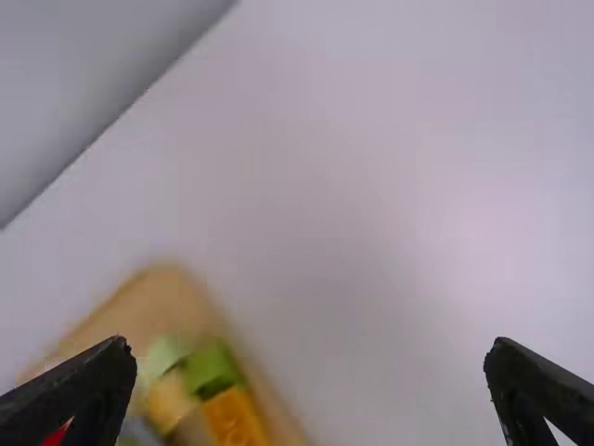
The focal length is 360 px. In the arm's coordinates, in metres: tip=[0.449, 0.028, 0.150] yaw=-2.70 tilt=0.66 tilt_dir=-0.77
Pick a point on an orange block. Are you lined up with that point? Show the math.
Orange block: pixel (236, 416)
Going straight down, the gripper lands at: (372, 310)
Offset right in the picture ~ -0.094 m
Offset up in the picture ~ -0.073 m
Picture right, in the arm's axes = (cos(yaw), sin(yaw)) = (cos(-2.70), sin(-2.70)) = (-0.904, -0.427)
Picture up, in the arm's axes = (-sin(yaw), cos(yaw)) = (0.427, -0.904)
Move = offset right * picture right + offset up * picture up = -0.094 * (-0.904, -0.427) + (-0.073) * (0.427, -0.904) = (0.054, 0.106) m
Target = tip + move = (0.449, 0.028) + (0.054, 0.106) = (0.503, 0.134) m
Length of the move = sqrt(0.054**2 + 0.106**2) = 0.119 m
Lined up (within 0.02 m)? 0.119 >= 0.02, so no
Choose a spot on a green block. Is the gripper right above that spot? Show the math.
Green block: pixel (213, 367)
Going straight down, the gripper lands at: (372, 310)
Offset right in the picture ~ -0.111 m
Offset up in the picture ~ -0.039 m
Picture right, in the arm's axes = (cos(yaw), sin(yaw)) = (cos(-2.70), sin(-2.70)) = (-0.904, -0.427)
Picture up, in the arm's axes = (-sin(yaw), cos(yaw)) = (0.427, -0.904)
Move = offset right * picture right + offset up * picture up = -0.111 * (-0.904, -0.427) + (-0.039) * (0.427, -0.904) = (0.084, 0.083) m
Target = tip + move = (0.449, 0.028) + (0.084, 0.083) = (0.533, 0.111) m
Length of the move = sqrt(0.084**2 + 0.083**2) = 0.118 m
Lined up (within 0.02 m)? 0.118 >= 0.02, so no
